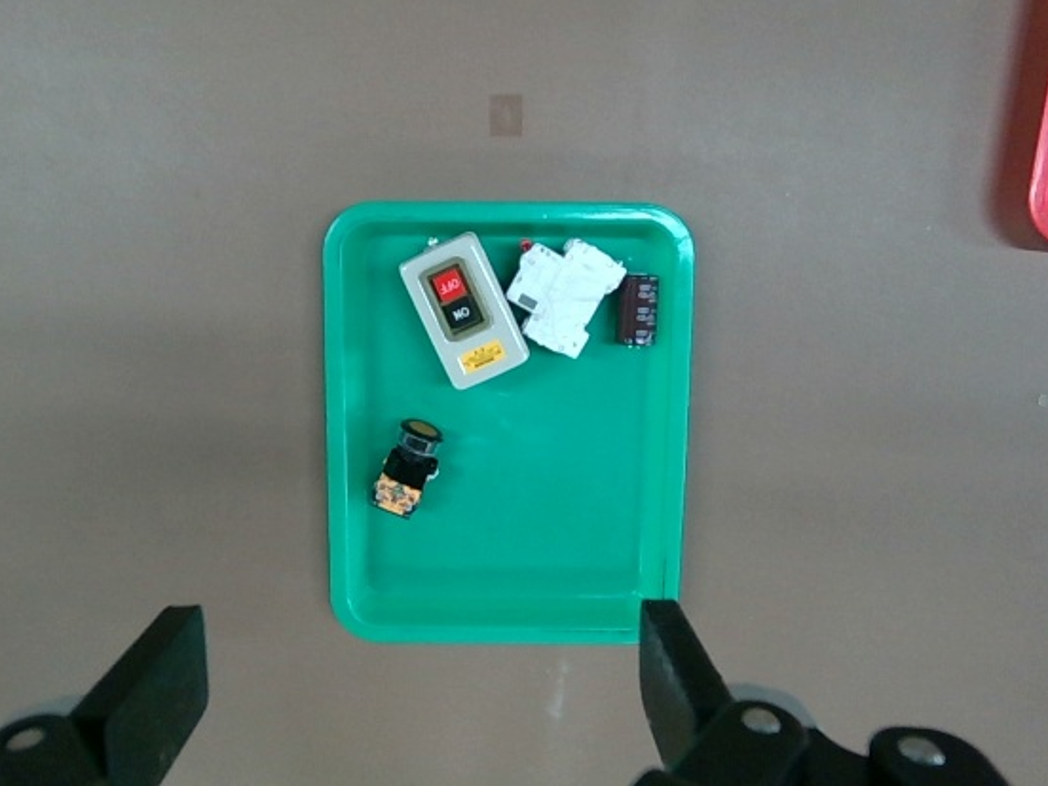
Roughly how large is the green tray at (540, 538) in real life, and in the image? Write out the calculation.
True span ≈ 32.8 cm
Opposite edges: (507, 204), (507, 640)
Span in the image = 640 − 204 = 436 px
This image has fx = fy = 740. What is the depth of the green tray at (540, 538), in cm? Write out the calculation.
Distance from the camera = focal length × true span ÷ span in the image = 740 × 32.8 ÷ 436 = 55.7 cm
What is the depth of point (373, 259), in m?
0.544
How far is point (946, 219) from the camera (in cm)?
54.2
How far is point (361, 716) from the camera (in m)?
0.602
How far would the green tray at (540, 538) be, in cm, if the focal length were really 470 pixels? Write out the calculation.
Distance from the camera = focal length × true span ÷ span in the image = 470 × 32.8 ÷ 436 = 35.4 cm
